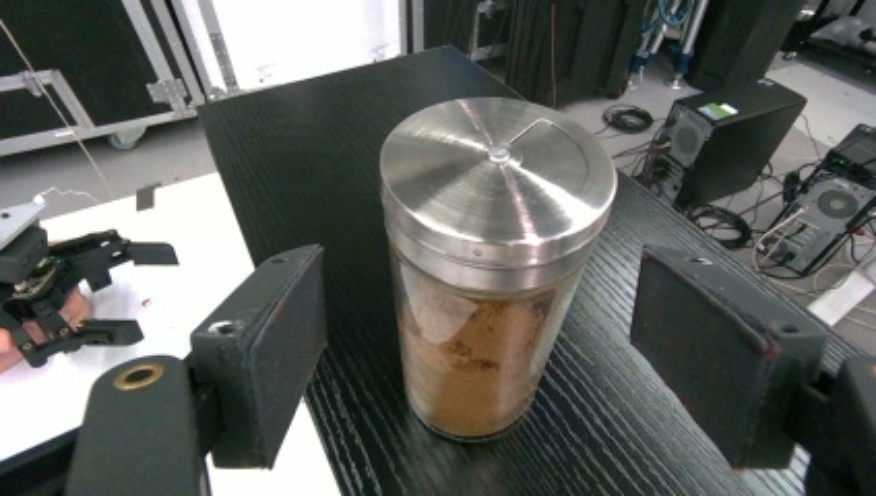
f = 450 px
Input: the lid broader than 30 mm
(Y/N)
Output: Y
